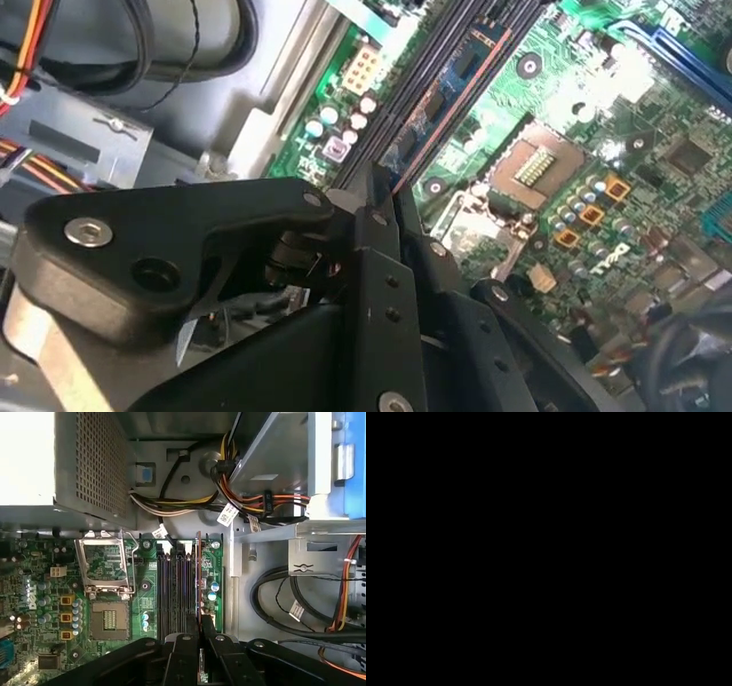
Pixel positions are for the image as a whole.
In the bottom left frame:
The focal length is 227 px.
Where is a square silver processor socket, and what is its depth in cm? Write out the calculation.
Location: (109, 620)
Edge pixels: (90, 621), (129, 621)
Apparent size = 129 - 90 = 39 px
Real size: about 4.1 cm
Distance = focal length * real size / apparent size = 227 * 4.1 / 39 = 23.9 cm
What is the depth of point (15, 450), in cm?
9.4
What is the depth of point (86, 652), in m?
0.241
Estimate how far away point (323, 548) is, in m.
0.192
